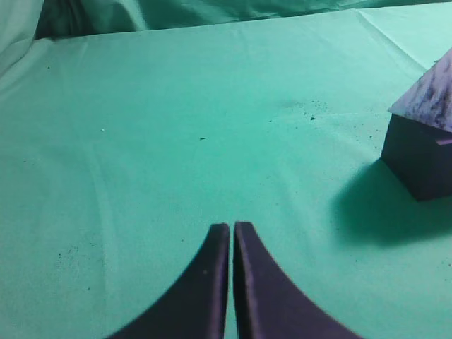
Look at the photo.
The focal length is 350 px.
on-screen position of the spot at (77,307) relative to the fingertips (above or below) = below
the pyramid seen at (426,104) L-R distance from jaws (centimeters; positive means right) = 15.6
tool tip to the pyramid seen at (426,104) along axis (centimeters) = 17.7
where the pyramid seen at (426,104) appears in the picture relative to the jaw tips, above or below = above
